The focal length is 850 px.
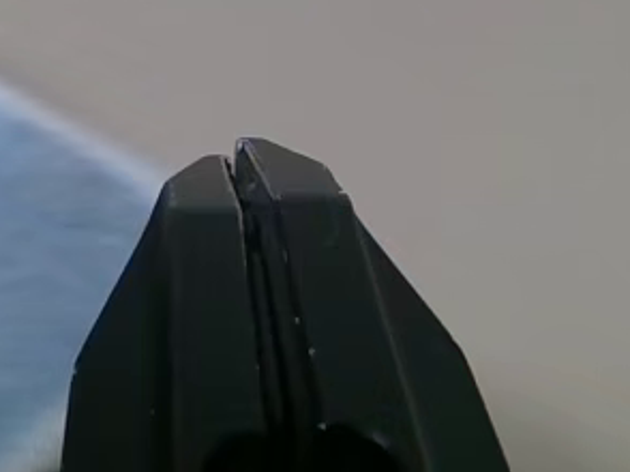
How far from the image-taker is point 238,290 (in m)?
0.069

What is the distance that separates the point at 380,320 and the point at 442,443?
0.010 meters

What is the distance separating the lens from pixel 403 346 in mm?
70

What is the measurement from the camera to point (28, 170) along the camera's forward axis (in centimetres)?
22.5

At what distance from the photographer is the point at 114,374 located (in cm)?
6.5

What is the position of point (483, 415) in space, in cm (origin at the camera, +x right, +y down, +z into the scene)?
(1.2, 1.3, 6.8)

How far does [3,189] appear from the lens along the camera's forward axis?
21.6 cm

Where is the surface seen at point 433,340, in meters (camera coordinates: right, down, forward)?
(0.009, 0.008, 0.071)

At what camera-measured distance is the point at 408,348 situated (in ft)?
0.229

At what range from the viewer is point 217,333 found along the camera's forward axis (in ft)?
0.216

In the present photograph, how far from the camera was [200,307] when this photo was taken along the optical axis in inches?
2.65

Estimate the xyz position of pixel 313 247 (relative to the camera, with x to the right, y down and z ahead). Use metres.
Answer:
(0.000, 0.001, 0.073)

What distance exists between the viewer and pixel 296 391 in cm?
6.4
